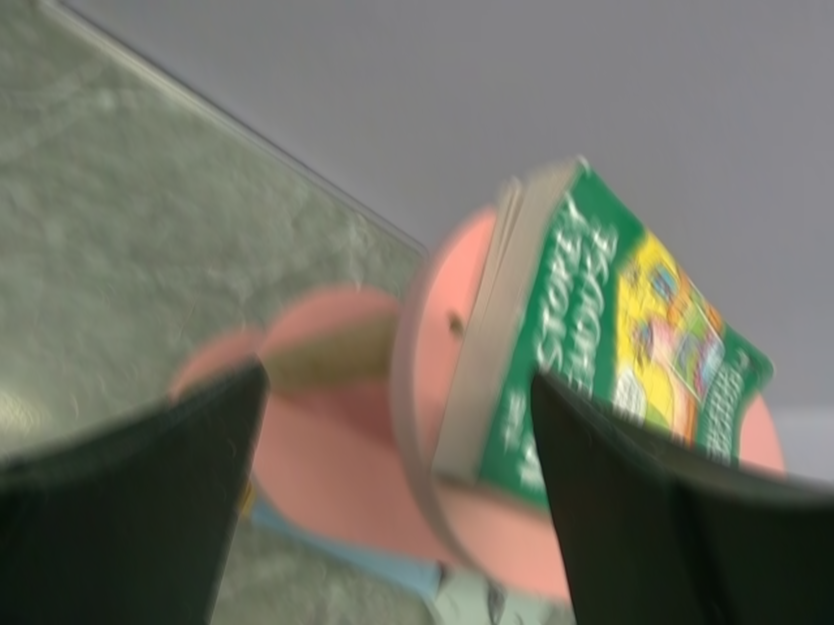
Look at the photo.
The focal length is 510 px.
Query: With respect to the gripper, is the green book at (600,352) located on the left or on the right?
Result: right
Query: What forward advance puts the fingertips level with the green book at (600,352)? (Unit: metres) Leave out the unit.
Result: 0.043
